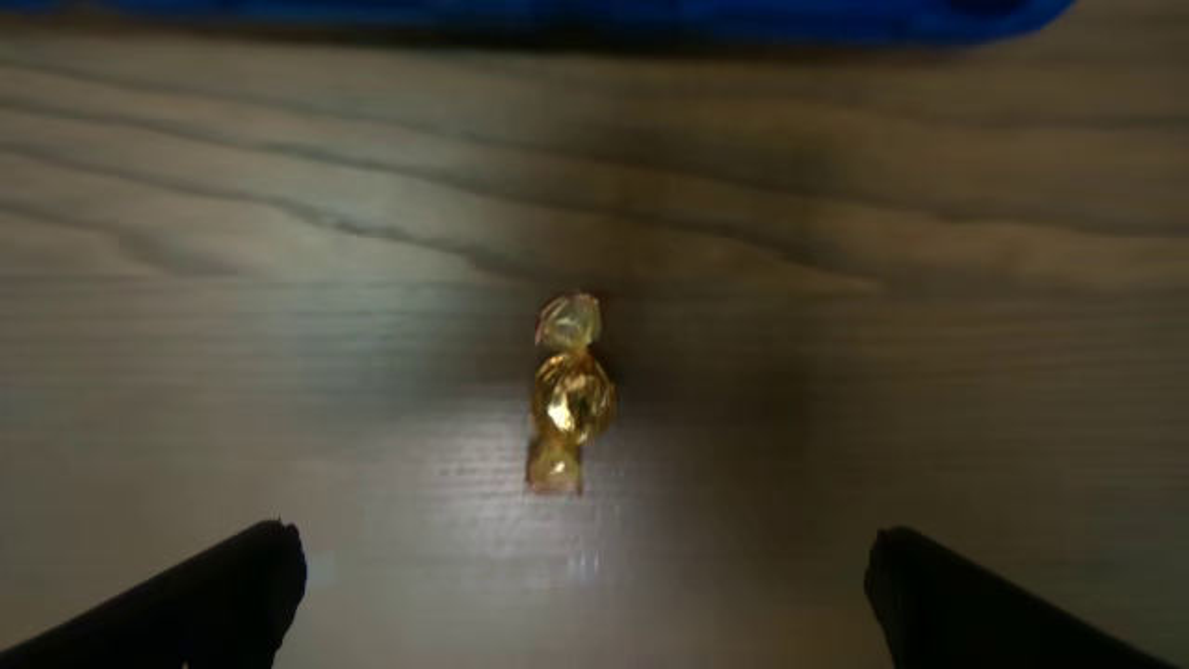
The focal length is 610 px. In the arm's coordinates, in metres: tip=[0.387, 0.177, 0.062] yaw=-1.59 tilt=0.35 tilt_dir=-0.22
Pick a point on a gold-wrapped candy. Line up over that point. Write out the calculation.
Gold-wrapped candy: at (571, 394)
Going straight down, the gripper lands at: (579, 423)
Gap right in the picture ≈ -0.002 m
Gap up in the picture ≈ 0.007 m
Picture right, in the arm's axes = (cos(yaw), sin(yaw)) = (cos(-1.59), sin(-1.59)) = (-0.019, -1.000)
Picture up, in the arm's axes = (-sin(yaw), cos(yaw)) = (1.000, -0.019)
Move = gap right × picture right + gap up × picture up = -0.002 × (-0.019, -1.000) + 0.007 × (1.000, -0.019) = (0.007, 0.002) m
Target = tip + move = (0.387, 0.177) + (0.007, 0.002) = (0.394, 0.179) m
Distance to move = √(0.007² + 0.002²) = 0.007 m
Already lined up (within 0.02 m)? 0.007 < 0.02, so yes
